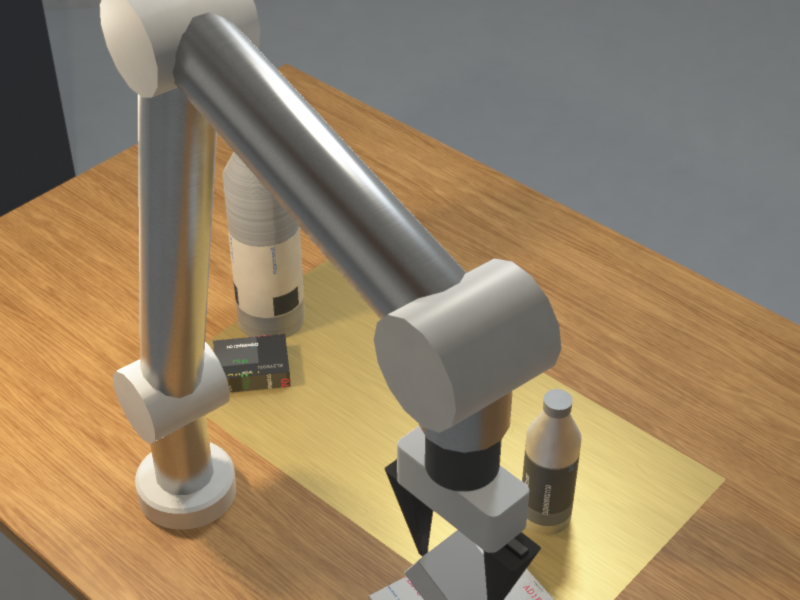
Figure out whether the spot at (413,435) or the bottle at (262,256) is nearer the camera.
[1] the bottle at (262,256)
[2] the spot at (413,435)

2

Figure out whether the spot at (220,222) or the box at (254,362) is nearer the camera.
[1] the spot at (220,222)
[2] the box at (254,362)

2

Figure out whether the spot at (679,19) or the spot at (274,252) is nearer the camera.
[1] the spot at (679,19)
[2] the spot at (274,252)

2

Figure out whether the spot at (549,471) or the spot at (574,275) is nearer the camera.
[1] the spot at (549,471)
[2] the spot at (574,275)

1

